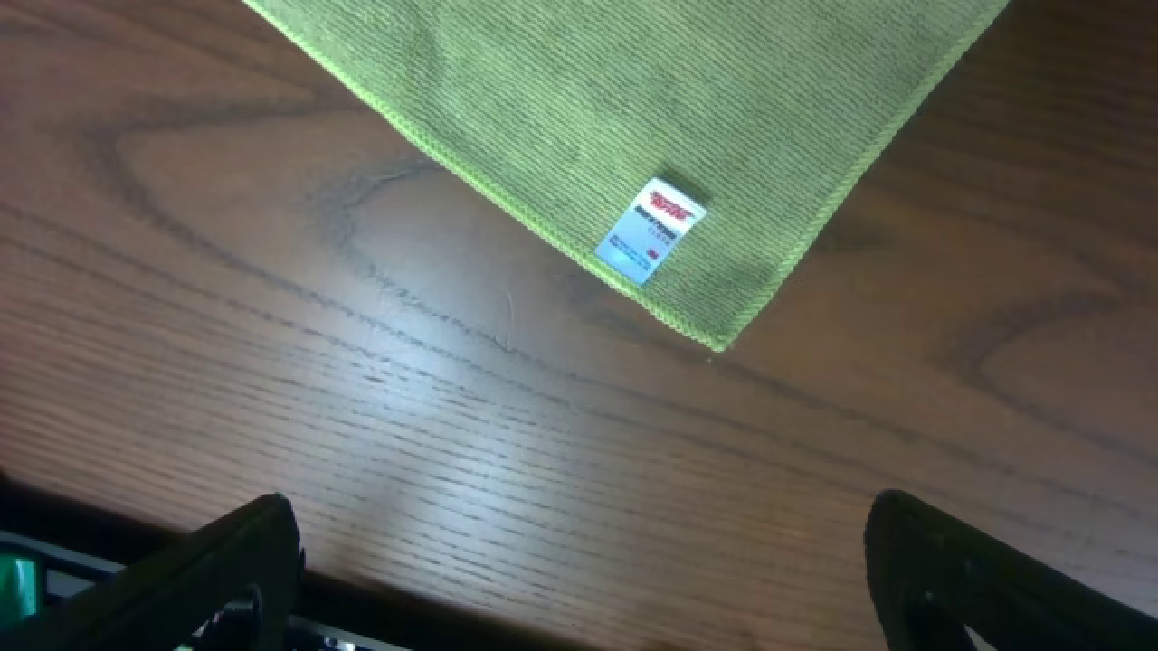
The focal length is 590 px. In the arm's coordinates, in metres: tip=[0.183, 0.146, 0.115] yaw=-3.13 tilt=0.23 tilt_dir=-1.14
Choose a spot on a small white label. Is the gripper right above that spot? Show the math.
Small white label: at (661, 216)
Spot straight below the gripper: (608, 342)
Gap right in the picture ~ 0.018 m
Gap up in the picture ~ 0.048 m
Picture right, in the arm's axes = (cos(yaw), sin(yaw)) = (cos(-3.13), sin(-3.13)) = (-1.000, -0.012)
Picture up, in the arm's axes = (-sin(yaw), cos(yaw)) = (0.012, -1.000)
Move = gap right * picture right + gap up * picture up = 0.018 * (-1.000, -0.012) + 0.048 * (0.012, -1.000) = (-0.017, -0.048) m
New position = tip + move = (0.183, 0.146) + (-0.017, -0.048) = (0.166, 0.098) m
Distance to move = sqrt((-0.017)**2 + (-0.048)**2) = 0.051 m
Lined up (within 0.02 m)? 0.051 >= 0.02, so no
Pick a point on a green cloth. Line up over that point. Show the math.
Green cloth: at (569, 98)
Spot straight below the gripper: (608, 342)
Gap right in the picture ~ -0.015 m
Gap up in the picture ~ 0.087 m
Picture right, in the arm's axes = (cos(yaw), sin(yaw)) = (cos(-3.13), sin(-3.13)) = (-1.000, -0.012)
Picture up, in the arm's axes = (-sin(yaw), cos(yaw)) = (0.012, -1.000)
Move = gap right * picture right + gap up * picture up = -0.015 * (-1.000, -0.012) + 0.087 * (0.012, -1.000) = (0.016, -0.087) m
New position = tip + move = (0.183, 0.146) + (0.016, -0.087) = (0.199, 0.059) m
Distance to move = sqrt(0.016**2 + (-0.087)**2) = 0.088 m
Lined up to begin with (within 0.02 m)? 0.088 >= 0.02, so no
